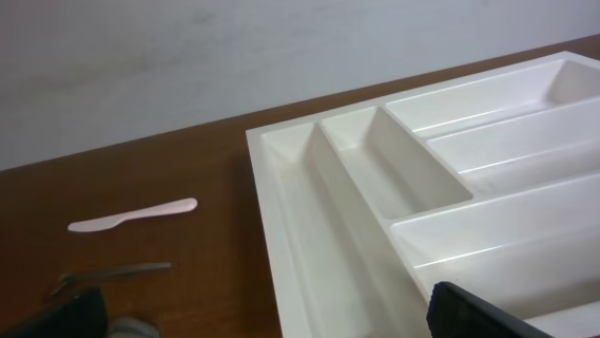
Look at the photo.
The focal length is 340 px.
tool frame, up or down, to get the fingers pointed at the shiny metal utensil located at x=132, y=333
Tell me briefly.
Move the gripper down.
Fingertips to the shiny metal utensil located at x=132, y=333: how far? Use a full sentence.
The distance from the fingertips to the shiny metal utensil located at x=132, y=333 is 0.235 metres.
